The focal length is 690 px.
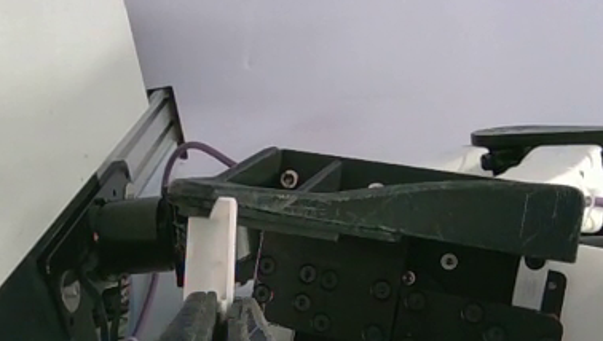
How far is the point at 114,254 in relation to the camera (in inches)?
20.90

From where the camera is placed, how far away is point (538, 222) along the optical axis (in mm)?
205

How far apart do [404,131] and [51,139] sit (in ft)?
1.476

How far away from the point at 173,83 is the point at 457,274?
64.0cm

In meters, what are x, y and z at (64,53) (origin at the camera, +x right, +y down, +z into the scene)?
(-0.192, -0.094, 0.552)

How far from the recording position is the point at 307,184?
21.6 centimetres

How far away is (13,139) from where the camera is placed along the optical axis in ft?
1.482

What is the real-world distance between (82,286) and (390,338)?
0.352 m

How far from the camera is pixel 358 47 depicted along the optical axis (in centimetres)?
79.5

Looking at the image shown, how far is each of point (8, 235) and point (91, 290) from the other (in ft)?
0.379

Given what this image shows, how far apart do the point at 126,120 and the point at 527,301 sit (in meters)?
0.524

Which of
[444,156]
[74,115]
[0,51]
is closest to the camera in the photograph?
[0,51]

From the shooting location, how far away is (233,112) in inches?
32.71

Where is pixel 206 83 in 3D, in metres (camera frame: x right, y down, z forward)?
(-0.113, -0.101, 0.818)

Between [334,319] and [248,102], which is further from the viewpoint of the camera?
[248,102]

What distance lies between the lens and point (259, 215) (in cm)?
17.4

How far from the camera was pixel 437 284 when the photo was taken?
9.04 inches

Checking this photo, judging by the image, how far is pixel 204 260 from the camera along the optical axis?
15.1cm

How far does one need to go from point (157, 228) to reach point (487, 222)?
36.2cm

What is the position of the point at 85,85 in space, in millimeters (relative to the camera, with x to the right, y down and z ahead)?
(-185, -72, 584)

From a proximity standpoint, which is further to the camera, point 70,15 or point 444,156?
point 444,156

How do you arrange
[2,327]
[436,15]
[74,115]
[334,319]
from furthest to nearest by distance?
[436,15]
[74,115]
[2,327]
[334,319]
